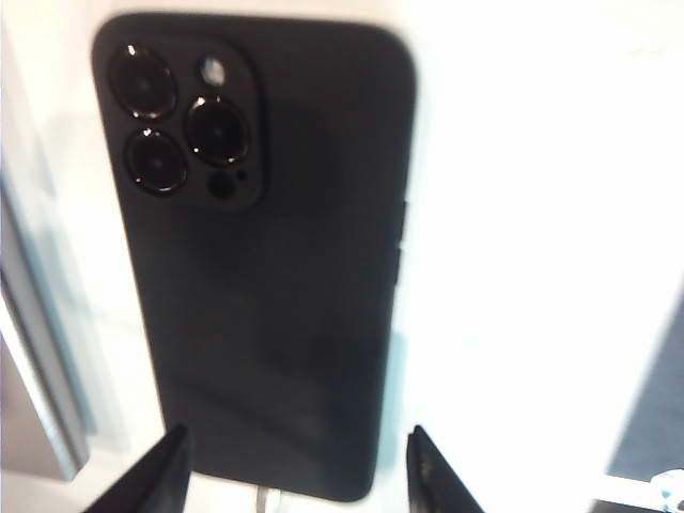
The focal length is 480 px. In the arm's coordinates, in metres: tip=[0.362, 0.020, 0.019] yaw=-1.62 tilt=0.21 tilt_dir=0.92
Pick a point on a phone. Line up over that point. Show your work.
Phone: at (268, 290)
Going straight down, the gripper lands at: (348, 319)
Error right in the picture ≈ -0.021 m
Error up in the picture ≈ 0.008 m
Picture right, in the arm's axes = (cos(yaw), sin(yaw)) = (cos(-1.62), sin(-1.62)) = (-0.049, -0.999)
Picture up, in the arm's axes = (-sin(yaw), cos(yaw)) = (0.999, -0.049)
Move = error right · picture right + error up · picture up = -0.021 · (-0.049, -0.999) + 0.008 · (0.999, -0.049) = (0.009, 0.021) m
New position = tip + move = (0.362, 0.020) + (0.009, 0.021) = (0.371, 0.041) m
Distance to move = √(0.009² + 0.021²) = 0.023 m
Lined up before the move (within 0.02 m)? 0.023 ≥ 0.02, so no
